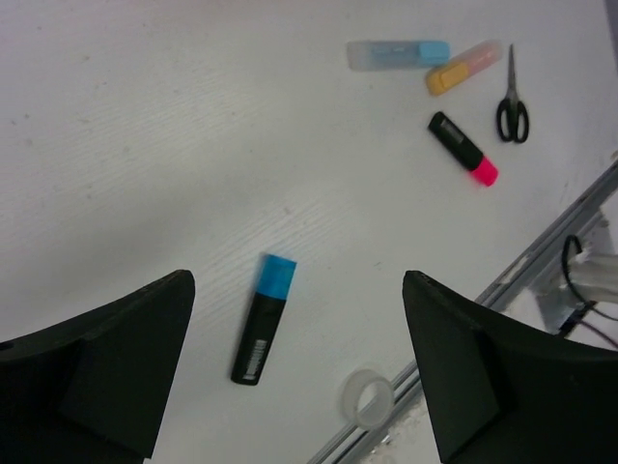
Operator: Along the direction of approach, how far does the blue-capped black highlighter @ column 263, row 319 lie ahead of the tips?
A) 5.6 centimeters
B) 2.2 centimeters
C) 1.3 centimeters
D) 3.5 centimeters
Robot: A)
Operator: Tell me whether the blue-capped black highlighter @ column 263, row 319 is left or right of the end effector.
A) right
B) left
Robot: B)
